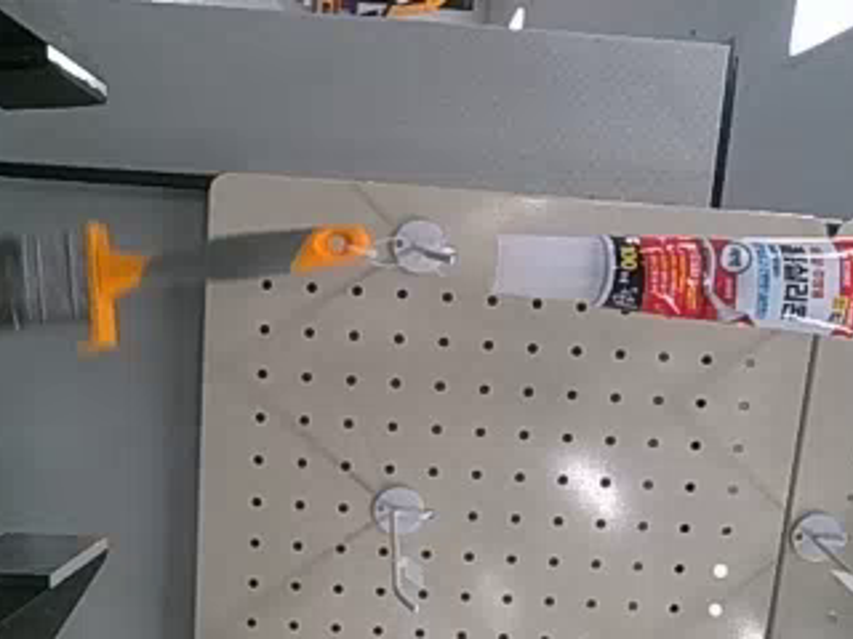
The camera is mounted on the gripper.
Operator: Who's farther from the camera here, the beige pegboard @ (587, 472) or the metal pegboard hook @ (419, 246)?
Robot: the beige pegboard
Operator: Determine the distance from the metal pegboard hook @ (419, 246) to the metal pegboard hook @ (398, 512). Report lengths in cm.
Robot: ~17.8 centimeters
